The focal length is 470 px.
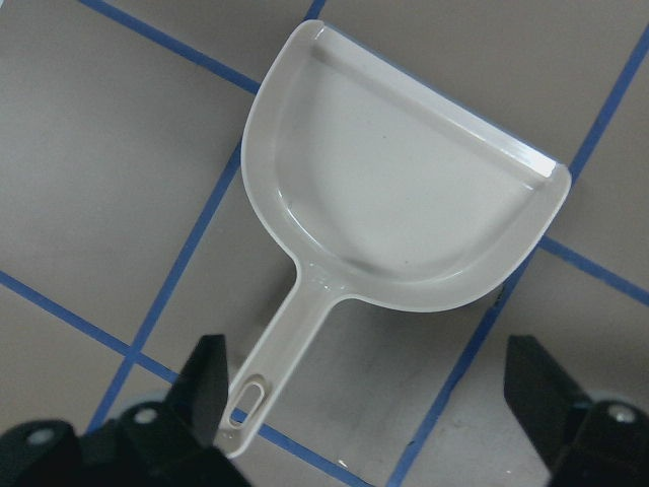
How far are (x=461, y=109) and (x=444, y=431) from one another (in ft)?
0.83

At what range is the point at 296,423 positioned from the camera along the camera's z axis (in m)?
0.38

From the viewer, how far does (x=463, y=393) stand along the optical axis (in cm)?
36.8

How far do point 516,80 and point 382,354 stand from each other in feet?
0.80

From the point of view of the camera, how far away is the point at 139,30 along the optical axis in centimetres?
40.0

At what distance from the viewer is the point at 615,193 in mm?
369

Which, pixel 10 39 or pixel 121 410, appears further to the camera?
pixel 10 39

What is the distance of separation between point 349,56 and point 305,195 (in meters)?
0.11

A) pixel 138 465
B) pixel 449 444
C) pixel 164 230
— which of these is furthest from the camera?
pixel 164 230

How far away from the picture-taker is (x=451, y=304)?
1.143 feet

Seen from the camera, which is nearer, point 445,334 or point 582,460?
point 582,460

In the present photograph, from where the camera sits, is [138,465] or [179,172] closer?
[138,465]

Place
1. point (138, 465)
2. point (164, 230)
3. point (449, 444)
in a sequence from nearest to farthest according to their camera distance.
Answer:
point (138, 465), point (449, 444), point (164, 230)

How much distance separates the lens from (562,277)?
0.37m

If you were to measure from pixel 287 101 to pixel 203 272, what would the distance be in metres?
0.15

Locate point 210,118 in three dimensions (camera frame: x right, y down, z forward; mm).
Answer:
(-99, -104, 393)

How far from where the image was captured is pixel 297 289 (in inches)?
13.91

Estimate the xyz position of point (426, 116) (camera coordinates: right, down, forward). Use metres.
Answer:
(0.075, -0.097, 0.360)

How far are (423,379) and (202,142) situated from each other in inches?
10.42

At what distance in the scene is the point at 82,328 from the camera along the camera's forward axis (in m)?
0.39

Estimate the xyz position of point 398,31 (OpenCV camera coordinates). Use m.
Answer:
(0.057, -0.173, 0.385)

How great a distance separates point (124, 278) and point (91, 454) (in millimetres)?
317

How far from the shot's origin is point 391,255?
367mm
